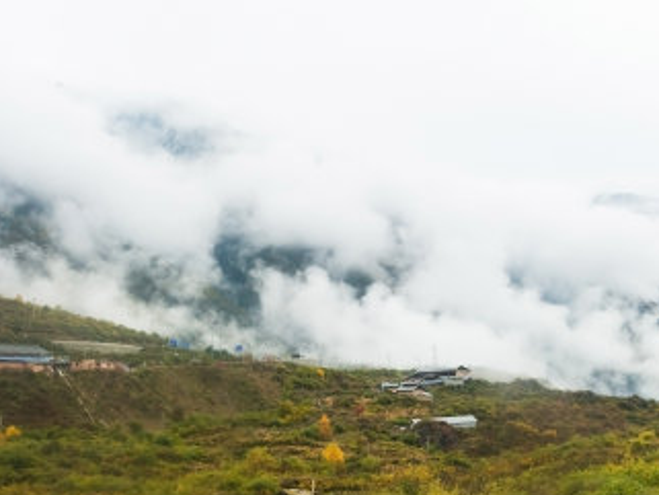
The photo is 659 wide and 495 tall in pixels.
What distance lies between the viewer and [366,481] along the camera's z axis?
4544 centimetres

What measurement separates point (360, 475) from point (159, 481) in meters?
14.5

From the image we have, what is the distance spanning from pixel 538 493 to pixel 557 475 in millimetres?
13219

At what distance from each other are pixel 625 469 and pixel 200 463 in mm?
36965

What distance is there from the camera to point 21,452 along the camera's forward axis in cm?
5180

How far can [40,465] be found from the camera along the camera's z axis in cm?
4973

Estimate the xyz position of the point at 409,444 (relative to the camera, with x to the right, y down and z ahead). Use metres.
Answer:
(8.82, 21.63, 71.25)

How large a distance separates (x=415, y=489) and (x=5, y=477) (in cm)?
2884

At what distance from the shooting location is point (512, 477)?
3958 centimetres

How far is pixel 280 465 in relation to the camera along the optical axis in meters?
54.3

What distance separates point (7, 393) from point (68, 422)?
7.88 m

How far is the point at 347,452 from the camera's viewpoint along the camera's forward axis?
63.8 m

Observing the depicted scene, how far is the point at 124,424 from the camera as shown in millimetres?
80959

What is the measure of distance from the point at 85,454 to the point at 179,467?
840 centimetres

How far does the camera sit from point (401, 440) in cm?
7284

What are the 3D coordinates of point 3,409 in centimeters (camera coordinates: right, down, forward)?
(-3579, 1827, 7711)

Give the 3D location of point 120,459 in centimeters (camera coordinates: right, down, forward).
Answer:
(-1666, 1718, 5475)

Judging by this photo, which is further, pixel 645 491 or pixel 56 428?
pixel 56 428

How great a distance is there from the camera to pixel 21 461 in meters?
50.3
